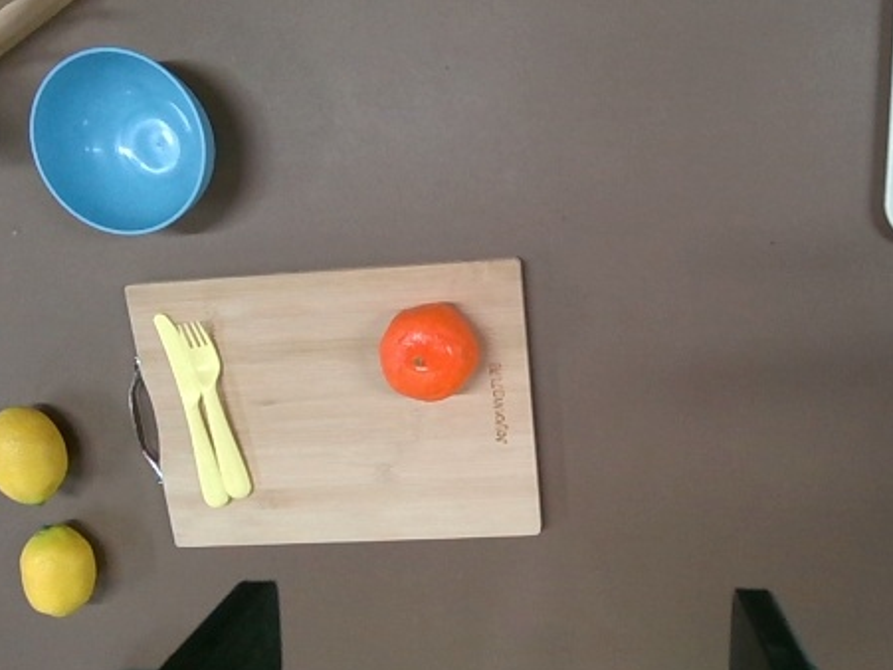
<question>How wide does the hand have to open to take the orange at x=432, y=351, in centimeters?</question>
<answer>7.6 cm</answer>
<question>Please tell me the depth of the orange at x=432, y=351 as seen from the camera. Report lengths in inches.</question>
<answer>22.7 in</answer>
